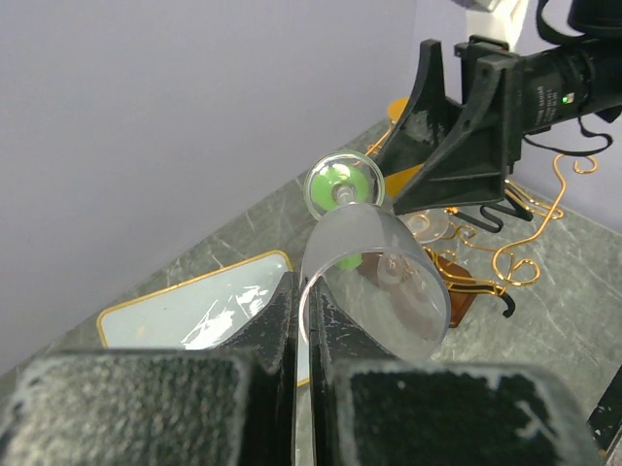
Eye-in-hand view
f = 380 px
Input: From the camera, how far is the surface at (164,256)? Measure in m.
Output: Its depth is about 0.771 metres.
Input: From the camera, how far is the surface at (604,26)? Measure in m.
Output: Its depth is about 0.261 metres.
Input: From the camera, how far is the surface at (447,248)? Measure in m.
Output: Its depth is about 0.750 metres.
Input: From the camera, how far is the surface at (424,136)? Measure in m.
Output: Its depth is about 0.338 metres.
Input: From the camera, how far is the surface at (467,301)? Measure in m.
Output: Its depth is about 0.663 metres.
